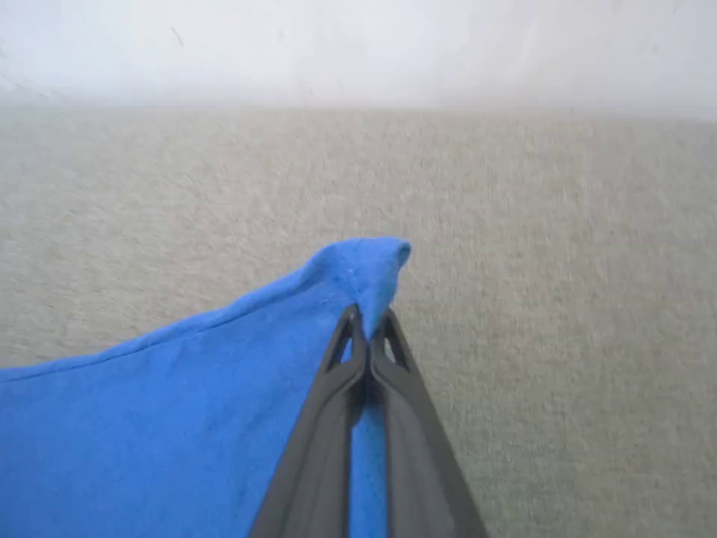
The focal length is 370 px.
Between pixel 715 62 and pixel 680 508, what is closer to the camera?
pixel 680 508

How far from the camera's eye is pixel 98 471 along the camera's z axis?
0.16m

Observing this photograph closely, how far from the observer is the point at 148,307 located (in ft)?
0.68

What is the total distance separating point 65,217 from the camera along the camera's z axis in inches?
9.78

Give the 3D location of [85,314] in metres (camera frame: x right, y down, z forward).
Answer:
(-0.154, 0.026, 0.209)

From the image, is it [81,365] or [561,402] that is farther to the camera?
[81,365]

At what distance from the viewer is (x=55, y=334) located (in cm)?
20.4

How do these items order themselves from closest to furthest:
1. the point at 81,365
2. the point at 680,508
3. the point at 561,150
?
the point at 680,508 → the point at 81,365 → the point at 561,150

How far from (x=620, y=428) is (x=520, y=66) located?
1.035 feet

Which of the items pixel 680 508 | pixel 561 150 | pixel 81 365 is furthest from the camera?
pixel 561 150

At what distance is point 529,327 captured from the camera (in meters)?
0.19

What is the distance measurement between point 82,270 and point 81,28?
0.31 m

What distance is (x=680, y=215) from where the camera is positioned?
0.22 m

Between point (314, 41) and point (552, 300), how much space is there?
1.030ft

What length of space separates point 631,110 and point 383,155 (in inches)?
11.21

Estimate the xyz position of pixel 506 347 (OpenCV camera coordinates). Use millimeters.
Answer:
(74, 39, 182)

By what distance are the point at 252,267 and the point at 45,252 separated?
14.0 centimetres

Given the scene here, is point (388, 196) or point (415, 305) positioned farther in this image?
point (388, 196)

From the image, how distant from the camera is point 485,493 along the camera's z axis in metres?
0.15

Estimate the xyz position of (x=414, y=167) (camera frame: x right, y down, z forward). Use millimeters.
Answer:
(38, -69, 248)

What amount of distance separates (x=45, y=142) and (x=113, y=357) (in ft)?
0.73

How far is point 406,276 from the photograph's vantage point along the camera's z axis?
20.4 centimetres

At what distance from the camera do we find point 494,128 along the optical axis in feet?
0.88
